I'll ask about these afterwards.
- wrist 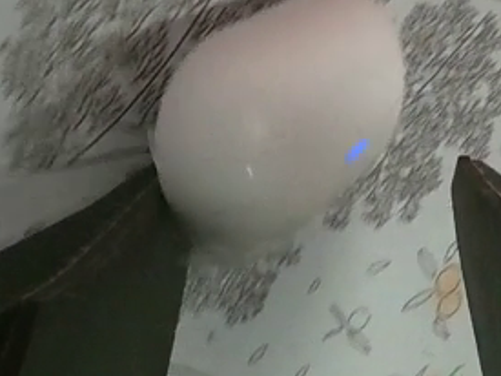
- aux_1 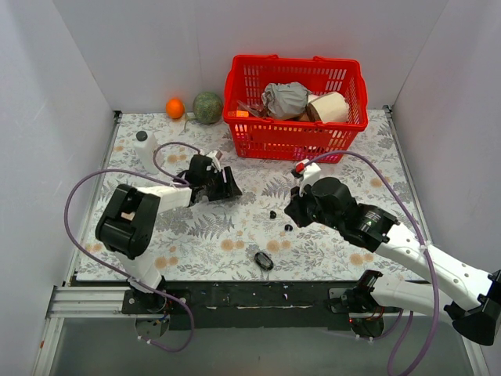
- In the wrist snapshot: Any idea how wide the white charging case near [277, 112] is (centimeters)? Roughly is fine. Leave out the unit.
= 6
